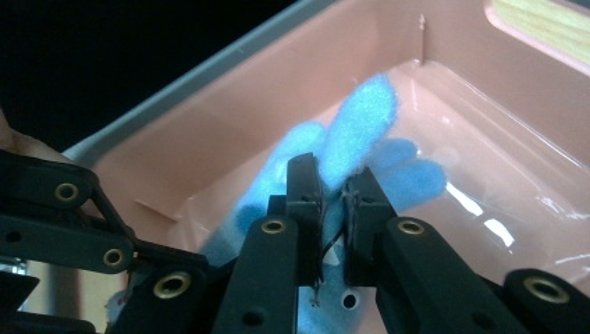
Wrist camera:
(1) distance from camera to the point at (73, 235) (cm)?
Solution: I'd estimate 7 cm.
(2) distance from camera to the point at (394, 311) (cm)?
Solution: I'd estimate 6 cm.
(3) distance from camera to the point at (379, 53) (cm)?
Solution: I'd estimate 22 cm.
